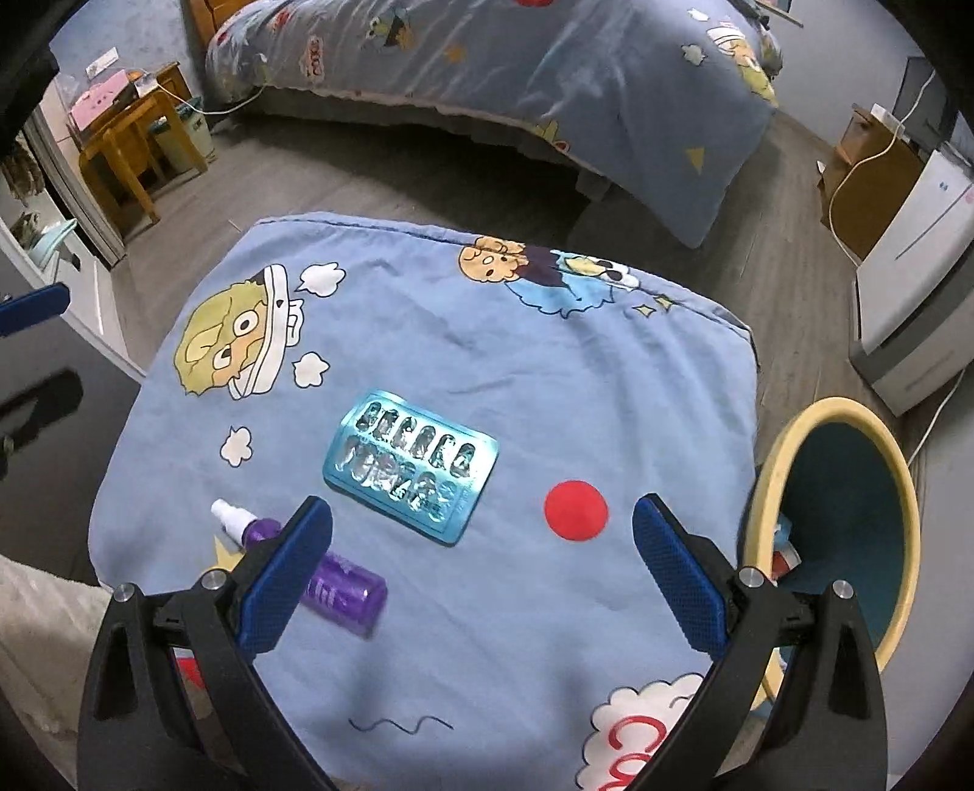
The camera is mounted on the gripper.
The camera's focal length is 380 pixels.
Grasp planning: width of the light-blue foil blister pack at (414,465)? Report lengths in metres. Roughly 0.068 metres
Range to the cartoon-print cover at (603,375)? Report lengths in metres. Roughly 0.242 metres
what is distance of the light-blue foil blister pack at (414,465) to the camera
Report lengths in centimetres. Roughly 21.6 centimetres
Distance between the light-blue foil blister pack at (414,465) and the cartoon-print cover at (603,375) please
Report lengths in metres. Roughly 0.136 metres
